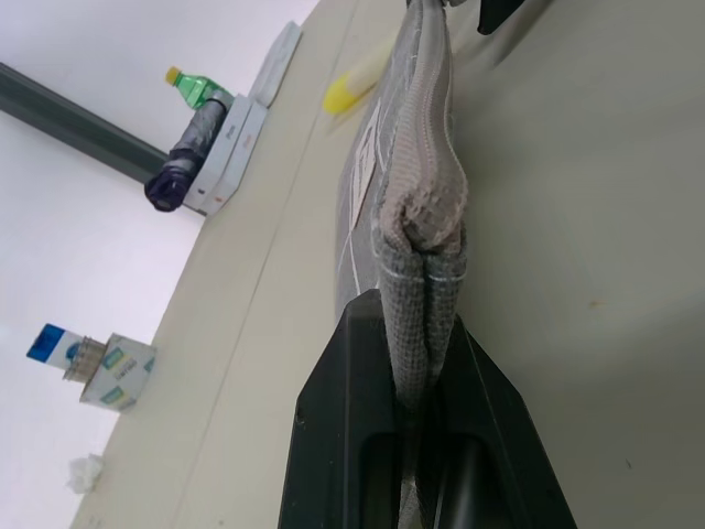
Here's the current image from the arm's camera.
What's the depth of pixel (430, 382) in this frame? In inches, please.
2.5 in
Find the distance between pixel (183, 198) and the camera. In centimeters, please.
61.0 cm
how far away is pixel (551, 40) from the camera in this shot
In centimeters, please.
17.2 cm
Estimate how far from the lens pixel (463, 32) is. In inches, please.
9.5 in
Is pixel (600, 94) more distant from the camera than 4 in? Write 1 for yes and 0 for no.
1
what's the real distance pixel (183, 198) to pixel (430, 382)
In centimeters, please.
61.0 cm
